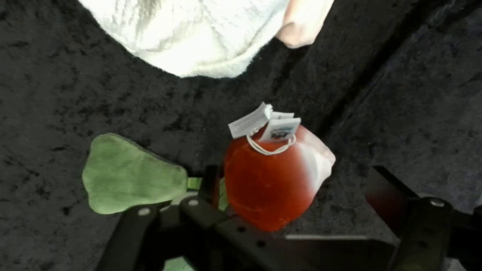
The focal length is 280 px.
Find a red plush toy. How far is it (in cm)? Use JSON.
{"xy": [263, 184], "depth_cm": 17.1}
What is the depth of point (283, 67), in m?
0.219
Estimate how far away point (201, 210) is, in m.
0.110
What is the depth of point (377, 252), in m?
0.089
